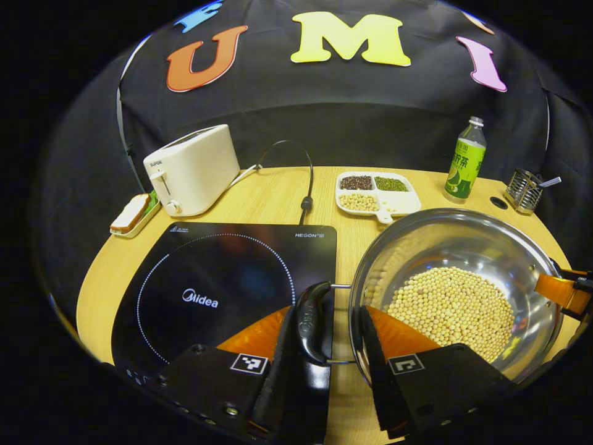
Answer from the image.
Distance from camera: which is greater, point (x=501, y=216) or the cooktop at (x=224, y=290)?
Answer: point (x=501, y=216)
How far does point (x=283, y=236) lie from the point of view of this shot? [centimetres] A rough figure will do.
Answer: roughly 23 cm
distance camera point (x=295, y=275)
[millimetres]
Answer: roughly 184 mm
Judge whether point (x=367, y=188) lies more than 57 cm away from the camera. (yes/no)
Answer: no
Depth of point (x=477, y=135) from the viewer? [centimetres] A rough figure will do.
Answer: roughly 20 cm
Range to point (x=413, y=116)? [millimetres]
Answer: roughly 394 mm
